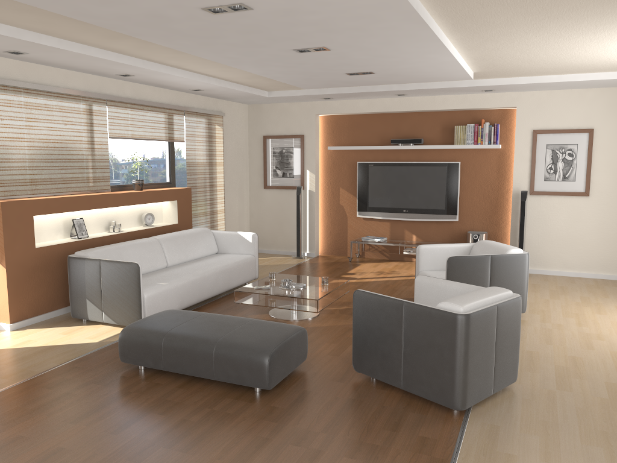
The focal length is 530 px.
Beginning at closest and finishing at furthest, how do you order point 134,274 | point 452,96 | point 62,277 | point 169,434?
point 169,434 → point 134,274 → point 62,277 → point 452,96

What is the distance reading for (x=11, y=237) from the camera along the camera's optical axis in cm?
495

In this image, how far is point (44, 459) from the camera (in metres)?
2.83

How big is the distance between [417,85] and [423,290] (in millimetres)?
3740

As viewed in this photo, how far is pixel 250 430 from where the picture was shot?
3.14m

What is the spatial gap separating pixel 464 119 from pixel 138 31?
533 cm

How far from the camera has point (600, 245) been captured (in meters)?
7.16

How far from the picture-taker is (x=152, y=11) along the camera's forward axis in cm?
338

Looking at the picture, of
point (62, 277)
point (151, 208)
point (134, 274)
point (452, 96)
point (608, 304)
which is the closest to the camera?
point (134, 274)

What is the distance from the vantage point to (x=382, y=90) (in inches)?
286

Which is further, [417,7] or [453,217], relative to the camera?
[453,217]

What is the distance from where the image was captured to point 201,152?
780 cm

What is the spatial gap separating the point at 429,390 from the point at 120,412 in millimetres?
1960

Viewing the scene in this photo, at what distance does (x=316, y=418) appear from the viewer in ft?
10.8

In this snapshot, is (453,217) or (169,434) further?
(453,217)

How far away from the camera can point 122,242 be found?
6279 mm

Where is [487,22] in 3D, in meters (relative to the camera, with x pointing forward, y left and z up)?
(3.96, -1.33, 1.55)

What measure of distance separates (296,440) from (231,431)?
1.30 ft

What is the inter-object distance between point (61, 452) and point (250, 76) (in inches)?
188

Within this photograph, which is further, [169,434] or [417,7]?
[417,7]

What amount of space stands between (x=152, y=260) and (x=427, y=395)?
3.55 metres

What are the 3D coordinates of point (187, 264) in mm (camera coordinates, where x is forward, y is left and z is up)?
(6210, 1404, -389)

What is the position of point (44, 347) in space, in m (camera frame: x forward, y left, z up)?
(4.54, 2.24, -0.99)
